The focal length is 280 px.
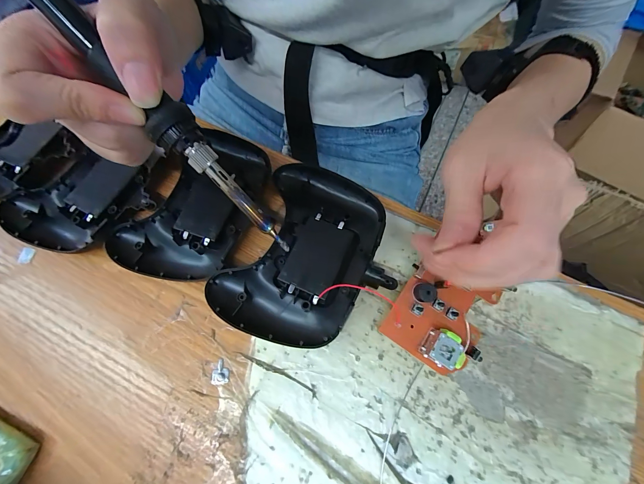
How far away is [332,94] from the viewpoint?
0.30 metres

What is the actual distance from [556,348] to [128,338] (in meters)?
0.28

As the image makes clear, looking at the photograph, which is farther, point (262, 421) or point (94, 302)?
point (94, 302)

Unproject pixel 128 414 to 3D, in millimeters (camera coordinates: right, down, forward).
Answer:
(-117, 104, 171)

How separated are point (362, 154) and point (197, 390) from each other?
0.992ft

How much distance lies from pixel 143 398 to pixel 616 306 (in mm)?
307

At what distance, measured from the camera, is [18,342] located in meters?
0.19

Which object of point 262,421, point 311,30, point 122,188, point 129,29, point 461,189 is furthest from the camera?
point 311,30

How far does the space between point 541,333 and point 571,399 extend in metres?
0.04

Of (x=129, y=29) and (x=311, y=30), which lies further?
(x=311, y=30)

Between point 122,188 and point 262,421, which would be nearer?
point 262,421

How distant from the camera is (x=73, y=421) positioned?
0.17m

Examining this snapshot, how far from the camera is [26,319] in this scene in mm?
195

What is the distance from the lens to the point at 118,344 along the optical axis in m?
0.19

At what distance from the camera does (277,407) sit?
6.64 inches

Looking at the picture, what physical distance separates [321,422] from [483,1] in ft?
1.13

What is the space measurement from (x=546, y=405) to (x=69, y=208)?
349mm

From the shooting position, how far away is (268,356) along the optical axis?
18.0cm

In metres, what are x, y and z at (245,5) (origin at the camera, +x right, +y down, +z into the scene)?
(-0.081, -0.248, 0.298)

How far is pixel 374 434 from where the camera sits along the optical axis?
16.2 centimetres

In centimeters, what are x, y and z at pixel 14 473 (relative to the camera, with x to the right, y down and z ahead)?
(-16.6, 12.5, 15.3)

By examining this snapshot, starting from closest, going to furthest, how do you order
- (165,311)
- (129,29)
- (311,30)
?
(129,29) < (165,311) < (311,30)

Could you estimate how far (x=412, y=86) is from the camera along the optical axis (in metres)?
0.33
